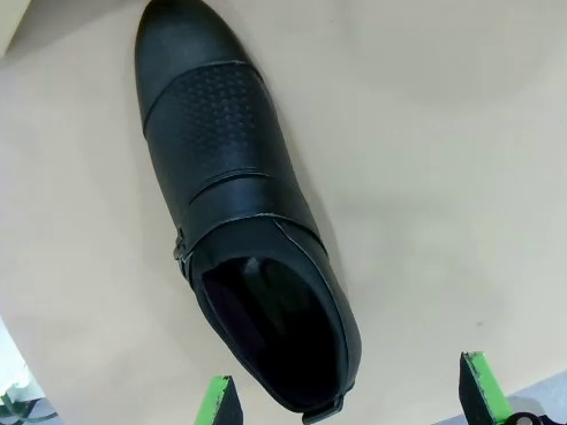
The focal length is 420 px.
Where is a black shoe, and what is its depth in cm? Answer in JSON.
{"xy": [251, 256], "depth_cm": 18.6}
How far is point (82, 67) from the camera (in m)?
0.249
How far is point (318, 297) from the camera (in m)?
0.205
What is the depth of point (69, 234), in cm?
28.1
